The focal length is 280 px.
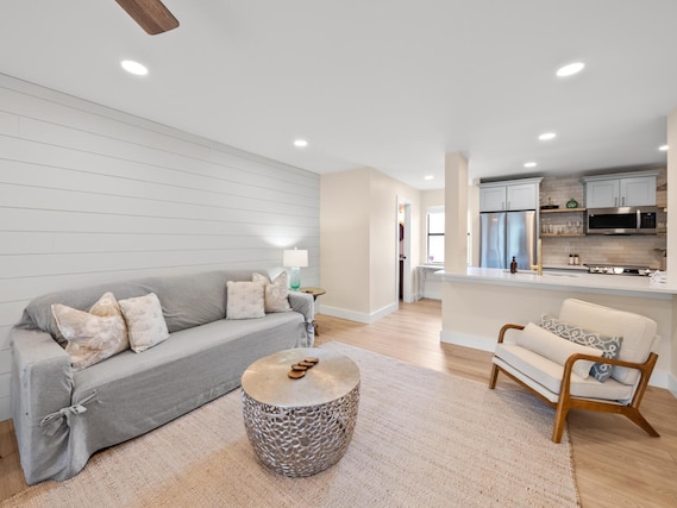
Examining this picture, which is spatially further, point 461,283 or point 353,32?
point 461,283

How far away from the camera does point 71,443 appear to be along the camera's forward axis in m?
1.69

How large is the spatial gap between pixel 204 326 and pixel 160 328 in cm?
49

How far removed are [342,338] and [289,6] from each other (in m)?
3.50

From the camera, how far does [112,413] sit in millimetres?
1870

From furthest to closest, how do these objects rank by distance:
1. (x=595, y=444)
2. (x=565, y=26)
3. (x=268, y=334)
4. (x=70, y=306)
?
(x=268, y=334) → (x=70, y=306) → (x=595, y=444) → (x=565, y=26)

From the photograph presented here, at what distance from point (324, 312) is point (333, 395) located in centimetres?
359

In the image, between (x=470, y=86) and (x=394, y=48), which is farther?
(x=470, y=86)

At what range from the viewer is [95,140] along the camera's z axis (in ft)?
8.53

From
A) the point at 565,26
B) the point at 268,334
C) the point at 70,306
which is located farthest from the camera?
the point at 268,334

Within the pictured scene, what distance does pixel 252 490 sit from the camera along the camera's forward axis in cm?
158

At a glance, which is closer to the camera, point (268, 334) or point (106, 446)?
point (106, 446)

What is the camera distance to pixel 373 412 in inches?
89.5

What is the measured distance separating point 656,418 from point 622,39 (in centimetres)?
275

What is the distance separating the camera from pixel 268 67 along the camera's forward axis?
6.71 feet

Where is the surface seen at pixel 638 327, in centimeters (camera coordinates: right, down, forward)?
(211, 52, 196)

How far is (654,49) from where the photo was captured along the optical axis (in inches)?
69.5

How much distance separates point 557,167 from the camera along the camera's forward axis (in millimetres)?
4487

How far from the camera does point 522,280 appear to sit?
3.22 m

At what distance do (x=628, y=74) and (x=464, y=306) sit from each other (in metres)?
2.65

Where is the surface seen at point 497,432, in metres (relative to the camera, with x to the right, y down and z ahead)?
(1.15, 1.28, 2.02)

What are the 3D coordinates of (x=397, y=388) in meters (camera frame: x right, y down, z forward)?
(0.56, 1.25, 2.64)

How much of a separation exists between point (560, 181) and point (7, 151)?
7.26 m
